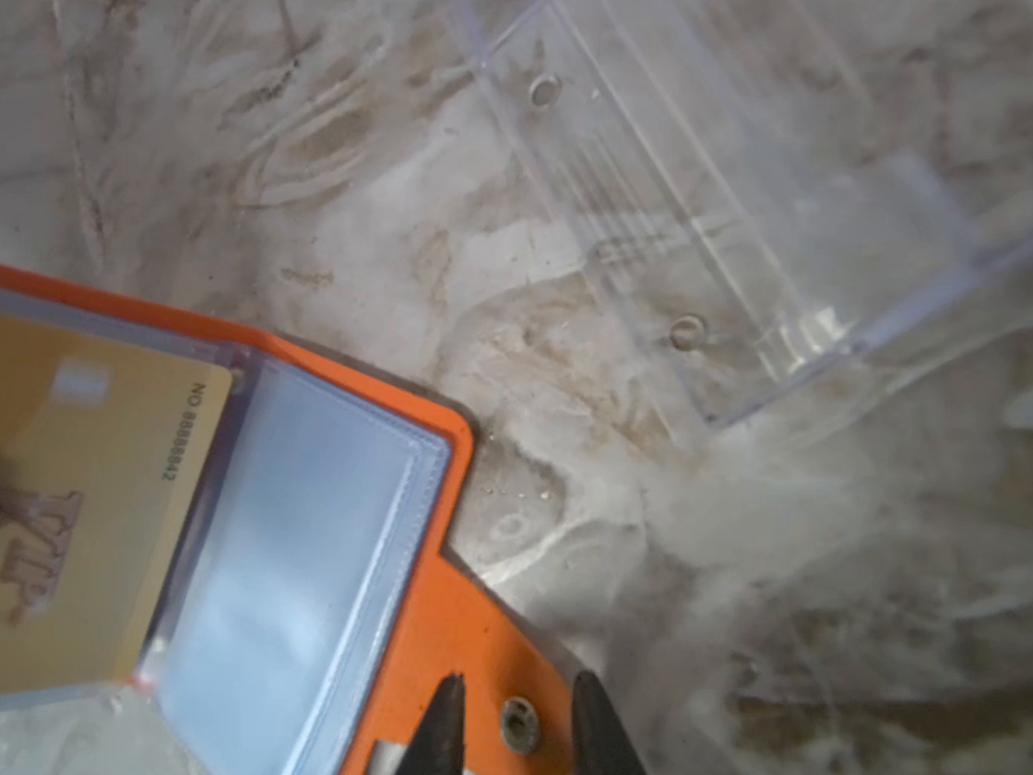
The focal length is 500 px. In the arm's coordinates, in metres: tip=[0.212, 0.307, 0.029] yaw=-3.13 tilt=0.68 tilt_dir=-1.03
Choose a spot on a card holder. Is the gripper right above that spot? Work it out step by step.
Card holder: pixel (433, 617)
Where the gripper would land: (536, 679)
Offset right in the image ≈ -0.024 m
Offset up in the image ≈ 0.010 m
Image right, in the arm's axes = (cos(yaw), sin(yaw)) = (cos(-3.13), sin(-3.13)) = (-1.000, -0.012)
Image up, in the arm's axes = (-sin(yaw), cos(yaw)) = (0.012, -1.000)
Move = offset right * image right + offset up * image up = -0.024 * (-1.000, -0.012) + 0.010 * (0.012, -1.000) = (0.024, -0.010) m
Target = tip + move = (0.212, 0.307) + (0.024, -0.010) = (0.236, 0.297) m
Distance to move = sqrt(0.024^2 + (-0.010)^2) = 0.026 m
Lined up (within 0.02 m)? 0.026 >= 0.02, so no
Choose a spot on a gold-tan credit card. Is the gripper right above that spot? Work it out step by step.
Gold-tan credit card: pixel (47, 478)
Where the gripper would land: (536, 679)
Offset right in the image ≈ -0.100 m
Offset up in the image ≈ 0.040 m
Image right, in the arm's axes = (cos(yaw), sin(yaw)) = (cos(-3.13), sin(-3.13)) = (-1.000, -0.012)
Image up, in the arm's axes = (-sin(yaw), cos(yaw)) = (0.012, -1.000)
Move = offset right * image right + offset up * image up = -0.100 * (-1.000, -0.012) + 0.040 * (0.012, -1.000) = (0.100, -0.039) m
Target = tip + move = (0.212, 0.307) + (0.100, -0.039) = (0.312, 0.268) m
Distance to move = sqrt(0.100^2 + (-0.039)^2) = 0.107 m
Lined up (within 0.02 m)? 0.107 >= 0.02, so no
